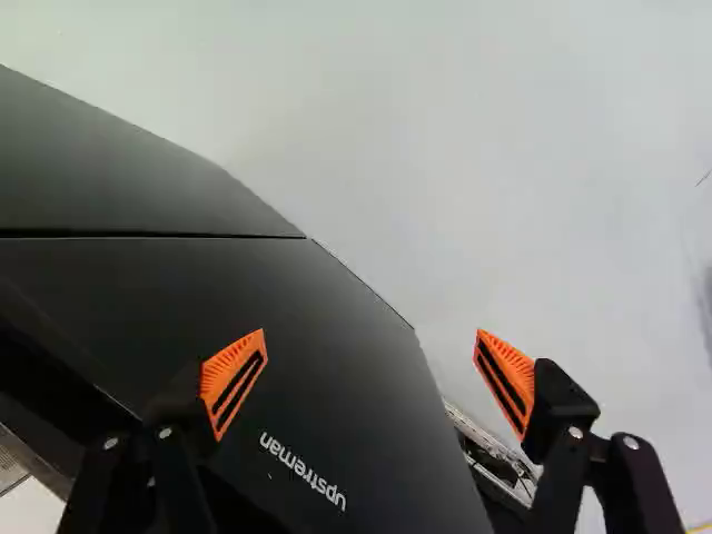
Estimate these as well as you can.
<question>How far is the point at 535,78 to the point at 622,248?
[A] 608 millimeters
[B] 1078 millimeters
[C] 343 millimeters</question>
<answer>A</answer>
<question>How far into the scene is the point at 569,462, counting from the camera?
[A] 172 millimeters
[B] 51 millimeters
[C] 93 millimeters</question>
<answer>C</answer>
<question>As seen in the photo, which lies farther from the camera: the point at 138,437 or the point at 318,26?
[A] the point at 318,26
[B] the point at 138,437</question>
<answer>A</answer>
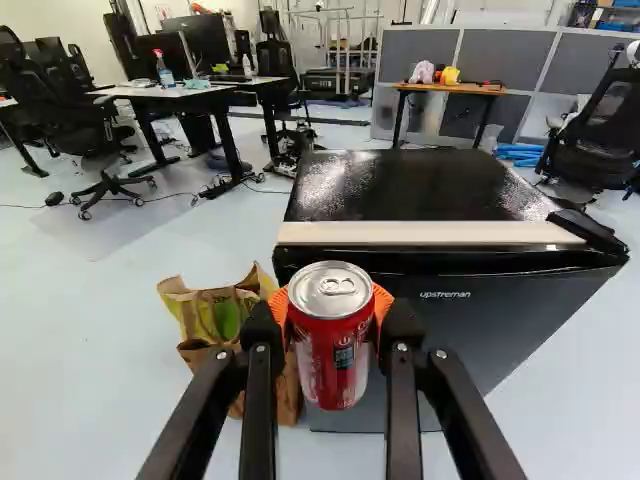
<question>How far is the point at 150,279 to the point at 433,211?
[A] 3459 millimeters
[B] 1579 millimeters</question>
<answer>B</answer>
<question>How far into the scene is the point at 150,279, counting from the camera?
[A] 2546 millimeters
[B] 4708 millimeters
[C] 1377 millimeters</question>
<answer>C</answer>
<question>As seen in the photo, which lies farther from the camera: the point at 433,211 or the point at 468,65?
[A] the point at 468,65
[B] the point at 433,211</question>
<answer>A</answer>
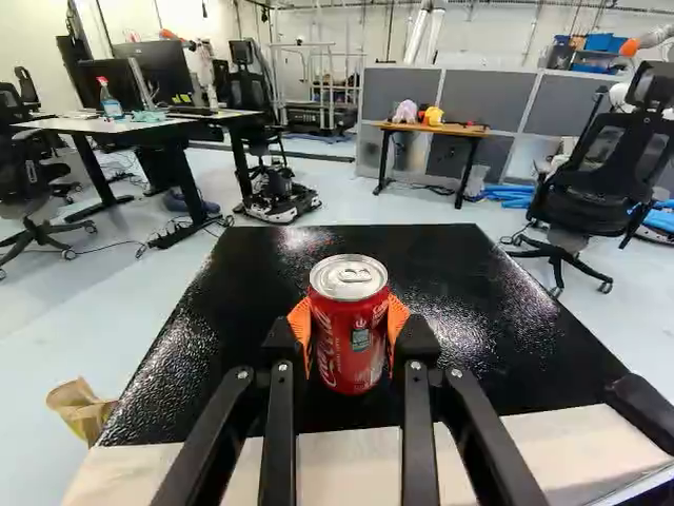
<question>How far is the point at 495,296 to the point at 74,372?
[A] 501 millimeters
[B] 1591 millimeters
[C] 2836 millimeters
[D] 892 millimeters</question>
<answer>B</answer>
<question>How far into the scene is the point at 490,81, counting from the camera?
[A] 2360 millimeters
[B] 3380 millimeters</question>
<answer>A</answer>
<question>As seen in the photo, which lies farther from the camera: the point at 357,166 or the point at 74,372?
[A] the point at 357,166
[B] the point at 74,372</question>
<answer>A</answer>
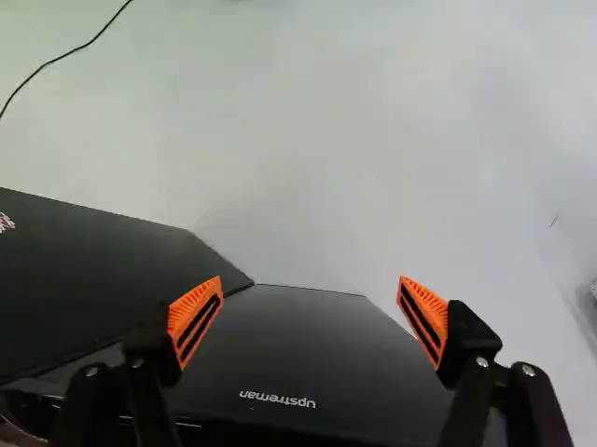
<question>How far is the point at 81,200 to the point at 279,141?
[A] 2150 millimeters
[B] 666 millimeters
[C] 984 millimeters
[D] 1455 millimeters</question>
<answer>C</answer>
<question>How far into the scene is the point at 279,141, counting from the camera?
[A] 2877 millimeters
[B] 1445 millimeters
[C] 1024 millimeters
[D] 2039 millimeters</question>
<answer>C</answer>
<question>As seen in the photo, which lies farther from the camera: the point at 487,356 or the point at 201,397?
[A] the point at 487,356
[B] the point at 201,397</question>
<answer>B</answer>
